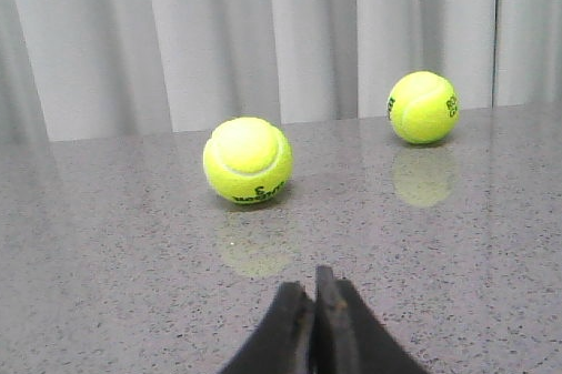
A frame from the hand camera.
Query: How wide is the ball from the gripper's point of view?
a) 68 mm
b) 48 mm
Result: a
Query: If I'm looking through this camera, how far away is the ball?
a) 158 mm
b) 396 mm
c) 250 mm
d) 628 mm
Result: b
